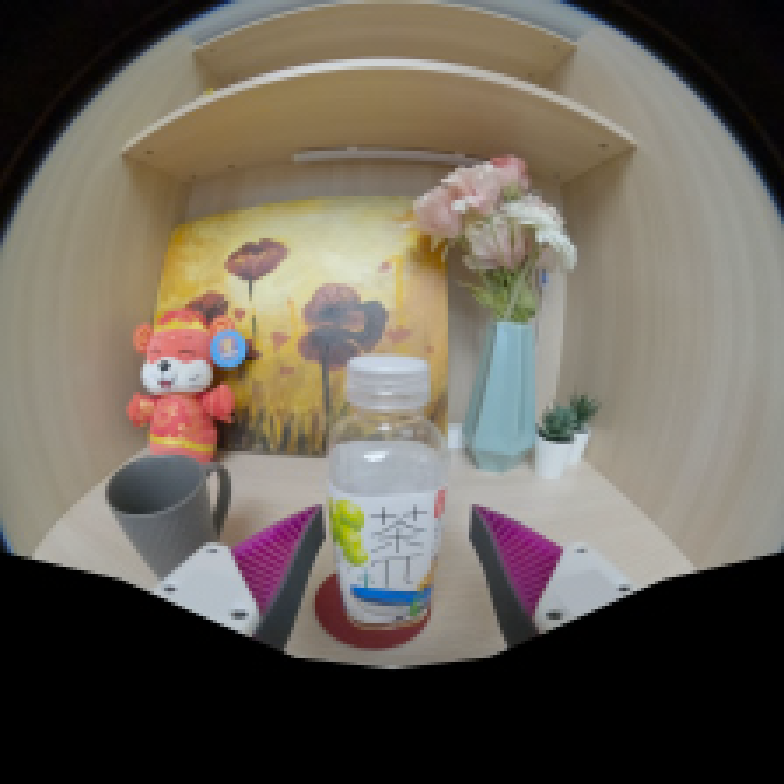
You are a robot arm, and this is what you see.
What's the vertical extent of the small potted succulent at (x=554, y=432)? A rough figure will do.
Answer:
I'd say 94 millimeters.
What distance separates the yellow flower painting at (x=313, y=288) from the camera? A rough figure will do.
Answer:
The yellow flower painting at (x=313, y=288) sits about 412 millimeters away.
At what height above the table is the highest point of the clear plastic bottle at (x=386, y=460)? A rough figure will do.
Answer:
Its top is 184 millimeters up.
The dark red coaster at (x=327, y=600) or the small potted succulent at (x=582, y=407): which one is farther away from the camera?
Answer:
It's the small potted succulent.
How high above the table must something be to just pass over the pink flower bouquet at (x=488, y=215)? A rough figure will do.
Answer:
It reaches 399 millimeters.
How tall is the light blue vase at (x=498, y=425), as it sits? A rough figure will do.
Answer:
I'd say 195 millimeters.
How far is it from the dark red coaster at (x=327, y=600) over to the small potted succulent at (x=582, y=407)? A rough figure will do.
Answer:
~409 millimeters
